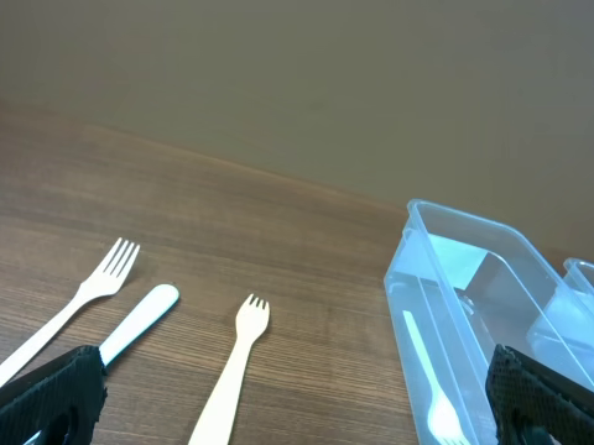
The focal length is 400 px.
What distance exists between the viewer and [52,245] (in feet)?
1.155

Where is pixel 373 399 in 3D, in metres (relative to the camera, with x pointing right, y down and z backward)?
(0.059, 0.138, -0.310)

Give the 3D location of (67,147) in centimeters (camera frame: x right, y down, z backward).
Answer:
(-29.1, -9.5, -50.6)

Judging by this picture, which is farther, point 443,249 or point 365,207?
point 365,207

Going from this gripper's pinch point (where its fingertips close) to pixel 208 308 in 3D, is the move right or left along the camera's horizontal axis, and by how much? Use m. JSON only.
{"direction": "left", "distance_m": 0.074}

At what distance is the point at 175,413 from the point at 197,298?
109 mm

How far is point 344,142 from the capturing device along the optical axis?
0.602 metres

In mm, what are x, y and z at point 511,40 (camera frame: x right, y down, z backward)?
(283, -241, -525)

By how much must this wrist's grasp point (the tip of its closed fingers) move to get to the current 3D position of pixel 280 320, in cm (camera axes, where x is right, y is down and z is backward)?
(-1.4, 5.3, -26.0)

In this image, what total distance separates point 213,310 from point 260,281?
0.065 metres

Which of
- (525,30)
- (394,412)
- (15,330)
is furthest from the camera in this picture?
(525,30)

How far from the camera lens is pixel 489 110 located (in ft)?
1.878

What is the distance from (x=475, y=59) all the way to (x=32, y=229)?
0.560 m

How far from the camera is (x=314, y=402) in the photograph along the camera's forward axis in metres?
0.293

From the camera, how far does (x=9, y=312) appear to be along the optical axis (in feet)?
0.930

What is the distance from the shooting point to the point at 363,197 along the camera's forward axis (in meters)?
0.643

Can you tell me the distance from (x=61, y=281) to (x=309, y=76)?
1.313ft

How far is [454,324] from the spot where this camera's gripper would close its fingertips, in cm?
21.3

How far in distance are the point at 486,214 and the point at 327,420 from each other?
19.70 inches

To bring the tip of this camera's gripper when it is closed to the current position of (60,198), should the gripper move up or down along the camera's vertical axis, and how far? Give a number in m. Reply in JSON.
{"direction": "up", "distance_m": 0.059}

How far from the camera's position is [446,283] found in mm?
305

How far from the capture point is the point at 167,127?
594 mm

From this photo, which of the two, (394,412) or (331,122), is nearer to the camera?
(394,412)

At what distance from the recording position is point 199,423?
0.253 metres

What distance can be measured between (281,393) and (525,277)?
28.0cm

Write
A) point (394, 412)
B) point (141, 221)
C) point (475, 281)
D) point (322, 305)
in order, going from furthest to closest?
point (475, 281), point (141, 221), point (322, 305), point (394, 412)

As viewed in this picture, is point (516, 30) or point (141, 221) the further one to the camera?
point (516, 30)
